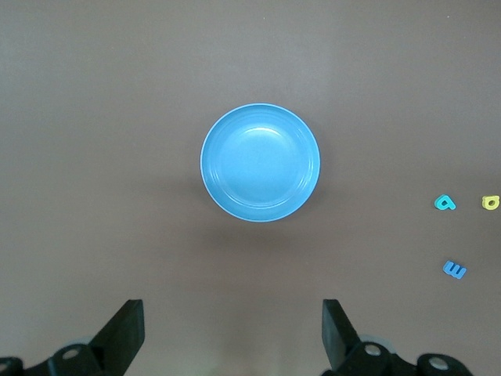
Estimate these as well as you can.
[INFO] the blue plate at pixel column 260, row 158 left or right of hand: right
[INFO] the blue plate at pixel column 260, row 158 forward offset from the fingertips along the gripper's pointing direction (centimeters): 36.0
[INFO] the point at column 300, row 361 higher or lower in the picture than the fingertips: lower
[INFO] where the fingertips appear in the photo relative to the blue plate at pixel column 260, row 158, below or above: below
